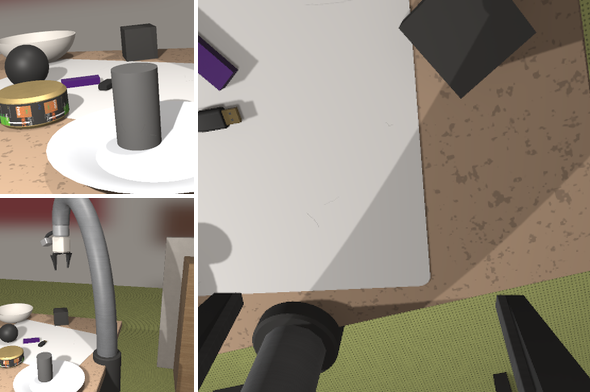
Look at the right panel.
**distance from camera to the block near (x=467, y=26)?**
247mm.

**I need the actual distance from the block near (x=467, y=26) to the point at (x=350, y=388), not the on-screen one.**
1882mm.

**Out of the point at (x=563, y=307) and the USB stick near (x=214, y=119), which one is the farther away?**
The point at (x=563, y=307).

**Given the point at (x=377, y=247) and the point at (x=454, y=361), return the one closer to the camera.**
The point at (x=377, y=247).

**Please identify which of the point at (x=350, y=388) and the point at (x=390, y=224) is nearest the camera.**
The point at (x=390, y=224).

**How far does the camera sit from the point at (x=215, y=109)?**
332mm.

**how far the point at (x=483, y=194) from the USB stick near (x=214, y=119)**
229mm.

